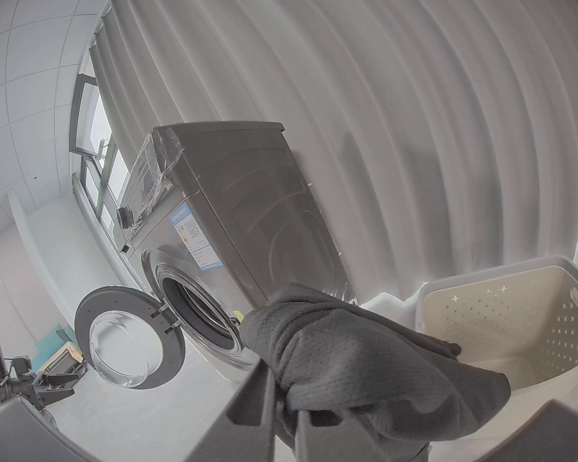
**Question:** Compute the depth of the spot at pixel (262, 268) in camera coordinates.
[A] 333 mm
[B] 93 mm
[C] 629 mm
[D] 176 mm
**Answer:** [A] 333 mm

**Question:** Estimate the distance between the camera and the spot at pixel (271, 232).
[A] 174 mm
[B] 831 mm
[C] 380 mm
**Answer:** [C] 380 mm

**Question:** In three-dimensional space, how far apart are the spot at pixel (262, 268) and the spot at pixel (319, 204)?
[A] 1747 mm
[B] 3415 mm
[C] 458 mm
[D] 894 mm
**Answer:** [C] 458 mm

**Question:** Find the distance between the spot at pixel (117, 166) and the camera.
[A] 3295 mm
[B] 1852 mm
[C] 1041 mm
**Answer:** [B] 1852 mm

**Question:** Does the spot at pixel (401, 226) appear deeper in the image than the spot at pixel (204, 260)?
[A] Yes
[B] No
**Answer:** [A] Yes

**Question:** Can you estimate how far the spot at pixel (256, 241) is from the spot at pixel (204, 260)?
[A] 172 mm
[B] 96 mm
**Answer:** [B] 96 mm

